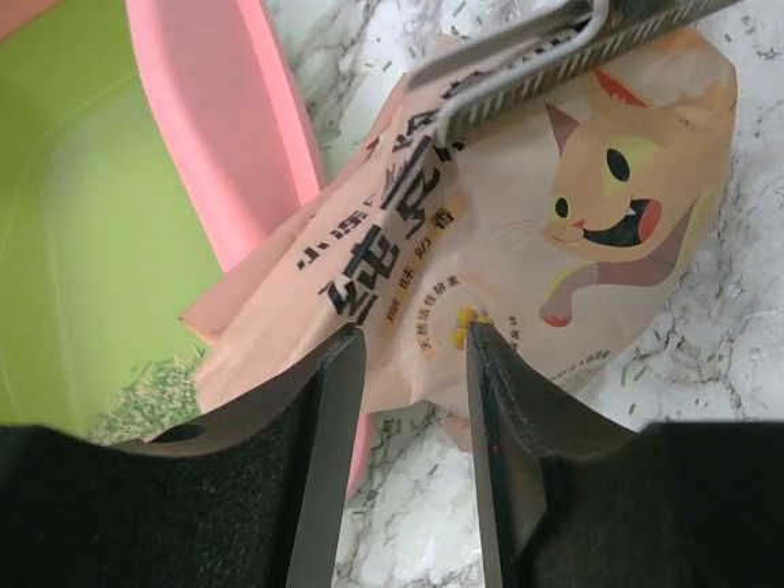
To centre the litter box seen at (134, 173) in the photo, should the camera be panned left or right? left
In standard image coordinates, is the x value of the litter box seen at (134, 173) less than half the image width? yes
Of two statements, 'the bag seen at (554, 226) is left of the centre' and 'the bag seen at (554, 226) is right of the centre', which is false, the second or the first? the first
